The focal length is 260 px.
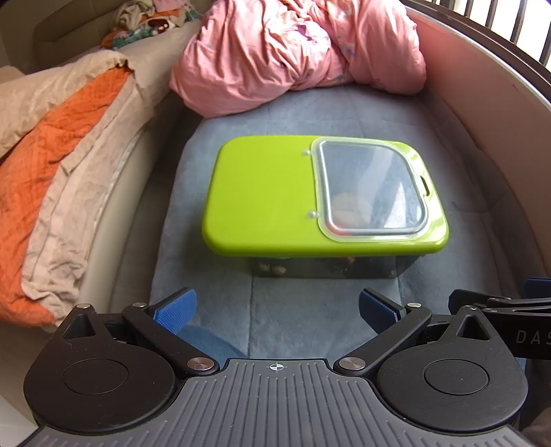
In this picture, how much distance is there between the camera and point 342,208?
35.9 cm

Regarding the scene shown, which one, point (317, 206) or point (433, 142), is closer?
point (317, 206)

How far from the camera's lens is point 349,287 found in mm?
444

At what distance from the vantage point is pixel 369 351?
69 millimetres

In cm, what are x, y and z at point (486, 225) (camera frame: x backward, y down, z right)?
(-48.4, -1.4, 52.3)

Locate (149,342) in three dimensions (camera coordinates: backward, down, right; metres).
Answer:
(-0.072, 0.037, -0.041)

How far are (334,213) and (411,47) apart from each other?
674mm

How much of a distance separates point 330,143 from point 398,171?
0.13m

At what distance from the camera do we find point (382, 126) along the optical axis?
0.69m

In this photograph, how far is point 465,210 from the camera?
1.667ft

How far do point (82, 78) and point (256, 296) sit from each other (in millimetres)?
853

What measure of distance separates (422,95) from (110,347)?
3.535ft

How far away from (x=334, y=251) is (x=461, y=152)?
597mm

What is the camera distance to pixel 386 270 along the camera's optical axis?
0.44 m

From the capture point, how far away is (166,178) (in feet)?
3.33

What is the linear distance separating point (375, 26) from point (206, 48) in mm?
517

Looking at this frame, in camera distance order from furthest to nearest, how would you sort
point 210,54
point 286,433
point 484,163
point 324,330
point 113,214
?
point 113,214
point 210,54
point 484,163
point 324,330
point 286,433

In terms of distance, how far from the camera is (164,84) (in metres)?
0.92

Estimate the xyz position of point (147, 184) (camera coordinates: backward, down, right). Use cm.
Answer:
(-99.7, -19.8, -54.7)

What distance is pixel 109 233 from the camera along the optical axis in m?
0.71

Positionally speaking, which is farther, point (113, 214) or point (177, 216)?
point (113, 214)

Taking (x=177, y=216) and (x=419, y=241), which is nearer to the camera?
(x=419, y=241)

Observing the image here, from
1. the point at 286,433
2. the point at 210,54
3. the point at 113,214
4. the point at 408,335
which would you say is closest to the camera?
the point at 286,433
